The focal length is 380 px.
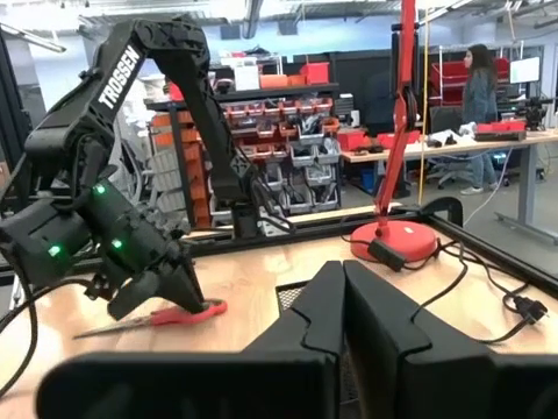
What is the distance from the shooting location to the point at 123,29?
489mm

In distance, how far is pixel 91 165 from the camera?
0.413 meters

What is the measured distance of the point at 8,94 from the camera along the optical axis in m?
0.643

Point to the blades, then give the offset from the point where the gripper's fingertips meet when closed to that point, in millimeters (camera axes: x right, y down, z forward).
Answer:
[93, 332], offset (-263, 144, 403)

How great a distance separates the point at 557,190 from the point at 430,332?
4883 millimetres

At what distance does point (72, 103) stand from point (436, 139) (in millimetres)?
2562

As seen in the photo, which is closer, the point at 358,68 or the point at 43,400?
the point at 43,400

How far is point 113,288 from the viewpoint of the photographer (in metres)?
0.460

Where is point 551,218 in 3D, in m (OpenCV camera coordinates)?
(2.413, 0.076, 3.143)

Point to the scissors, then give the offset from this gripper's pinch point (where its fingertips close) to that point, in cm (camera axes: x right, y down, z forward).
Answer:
(163, 314), offset (-17.2, 12.2, 40.3)

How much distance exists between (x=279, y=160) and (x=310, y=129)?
276 millimetres

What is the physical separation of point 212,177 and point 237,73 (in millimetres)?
1911

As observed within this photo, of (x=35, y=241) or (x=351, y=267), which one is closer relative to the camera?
(x=351, y=267)

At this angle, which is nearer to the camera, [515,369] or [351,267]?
[515,369]

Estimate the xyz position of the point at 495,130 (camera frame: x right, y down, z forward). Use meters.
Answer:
(1.560, -0.566, 2.591)

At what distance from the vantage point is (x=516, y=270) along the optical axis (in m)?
0.521

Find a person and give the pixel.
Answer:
(477, 94)

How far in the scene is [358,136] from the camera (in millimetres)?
2588

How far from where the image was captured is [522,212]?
297.9 centimetres

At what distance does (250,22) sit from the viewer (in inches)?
190.11
